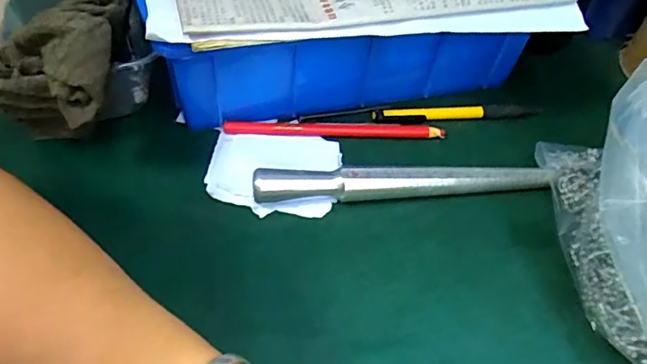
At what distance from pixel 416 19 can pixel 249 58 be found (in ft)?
0.357

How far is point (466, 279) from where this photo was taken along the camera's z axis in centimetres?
32.8

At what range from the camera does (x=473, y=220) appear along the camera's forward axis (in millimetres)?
352

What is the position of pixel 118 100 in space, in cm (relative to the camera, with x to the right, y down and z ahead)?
(-15.4, -6.1, 38.7)

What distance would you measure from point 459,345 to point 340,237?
0.320 ft

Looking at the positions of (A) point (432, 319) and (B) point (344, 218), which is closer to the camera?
(A) point (432, 319)

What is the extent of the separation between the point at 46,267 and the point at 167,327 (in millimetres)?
61

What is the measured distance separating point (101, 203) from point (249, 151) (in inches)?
4.11

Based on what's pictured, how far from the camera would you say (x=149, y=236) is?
0.324m

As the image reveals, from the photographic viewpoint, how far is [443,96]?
1.403 feet

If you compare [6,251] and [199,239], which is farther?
[199,239]

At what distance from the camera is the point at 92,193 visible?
34.0cm

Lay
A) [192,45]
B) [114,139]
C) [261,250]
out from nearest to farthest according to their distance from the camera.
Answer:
[192,45] < [261,250] < [114,139]

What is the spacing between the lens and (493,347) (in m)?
0.302

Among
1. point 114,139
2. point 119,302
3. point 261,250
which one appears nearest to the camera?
point 119,302

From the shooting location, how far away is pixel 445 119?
0.406 metres

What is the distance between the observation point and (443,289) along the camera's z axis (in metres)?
0.322

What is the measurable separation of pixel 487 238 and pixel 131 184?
0.800ft

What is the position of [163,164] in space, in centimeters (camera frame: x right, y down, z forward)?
(-11.3, -1.2, 36.2)

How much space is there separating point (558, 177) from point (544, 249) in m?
0.056

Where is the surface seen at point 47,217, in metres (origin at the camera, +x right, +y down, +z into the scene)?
(-0.135, 0.017, 0.253)

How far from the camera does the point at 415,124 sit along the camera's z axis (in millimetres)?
398

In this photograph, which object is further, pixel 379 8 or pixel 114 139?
pixel 114 139
